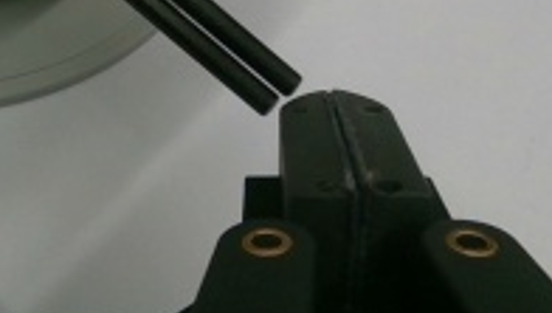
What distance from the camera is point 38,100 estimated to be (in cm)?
16.8

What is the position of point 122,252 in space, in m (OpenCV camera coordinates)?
(-0.039, 0.024, 0.159)

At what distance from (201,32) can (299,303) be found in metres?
0.057

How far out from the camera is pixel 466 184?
0.621 ft

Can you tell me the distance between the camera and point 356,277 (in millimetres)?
81

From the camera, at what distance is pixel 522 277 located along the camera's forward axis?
6.6 cm

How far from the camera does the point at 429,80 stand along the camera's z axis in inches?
7.92

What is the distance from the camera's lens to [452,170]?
190 millimetres

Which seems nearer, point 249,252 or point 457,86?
point 249,252

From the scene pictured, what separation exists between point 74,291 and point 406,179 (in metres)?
0.101

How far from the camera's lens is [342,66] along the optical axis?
19.5cm

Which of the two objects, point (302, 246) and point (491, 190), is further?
point (491, 190)

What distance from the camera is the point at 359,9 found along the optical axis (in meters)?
0.205

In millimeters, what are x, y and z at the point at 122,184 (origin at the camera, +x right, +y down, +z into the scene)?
(-41, 7, 165)

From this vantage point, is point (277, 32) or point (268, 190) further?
point (277, 32)

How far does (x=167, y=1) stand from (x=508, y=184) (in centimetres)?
13.3

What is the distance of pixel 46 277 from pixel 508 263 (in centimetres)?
11.8

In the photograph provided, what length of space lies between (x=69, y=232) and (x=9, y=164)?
0.079 feet

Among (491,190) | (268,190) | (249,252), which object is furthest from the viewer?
(491,190)

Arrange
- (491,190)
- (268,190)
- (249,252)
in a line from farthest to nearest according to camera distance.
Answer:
1. (491,190)
2. (268,190)
3. (249,252)

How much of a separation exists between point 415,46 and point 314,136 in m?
0.122

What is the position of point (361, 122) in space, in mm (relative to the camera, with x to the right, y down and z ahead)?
(14, -6, 102)

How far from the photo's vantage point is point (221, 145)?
0.575 ft
